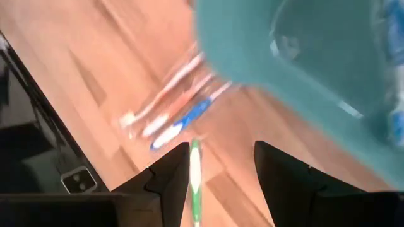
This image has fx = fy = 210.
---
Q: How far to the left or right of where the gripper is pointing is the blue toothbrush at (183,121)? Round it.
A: left 4 cm
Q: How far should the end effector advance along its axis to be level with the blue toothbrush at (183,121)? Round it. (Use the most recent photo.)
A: ~14 cm
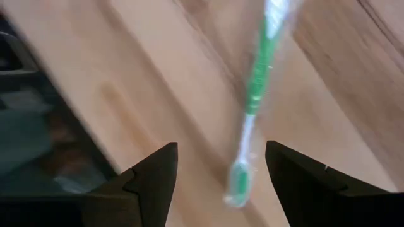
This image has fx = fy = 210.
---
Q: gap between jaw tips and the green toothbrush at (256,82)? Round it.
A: ~5 cm
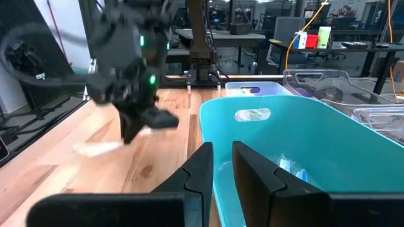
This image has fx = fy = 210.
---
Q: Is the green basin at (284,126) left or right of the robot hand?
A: right
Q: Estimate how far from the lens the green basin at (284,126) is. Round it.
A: ~34 cm
